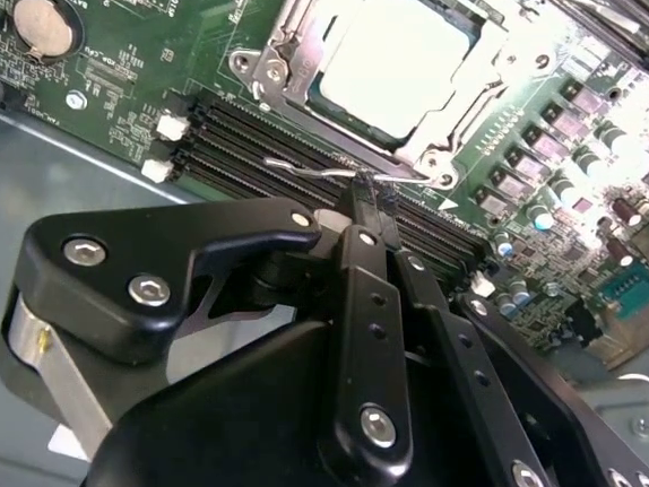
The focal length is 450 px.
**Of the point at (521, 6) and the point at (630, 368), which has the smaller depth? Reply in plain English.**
When the point at (521, 6) and the point at (630, 368) are compared by distance to the camera, the closer is the point at (521, 6).

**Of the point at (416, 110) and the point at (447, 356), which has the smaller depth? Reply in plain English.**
When the point at (416, 110) and the point at (447, 356) are compared by distance to the camera, the closer is the point at (447, 356).

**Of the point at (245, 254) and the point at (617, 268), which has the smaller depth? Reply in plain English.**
When the point at (245, 254) and the point at (617, 268) are compared by distance to the camera, the closer is the point at (245, 254).

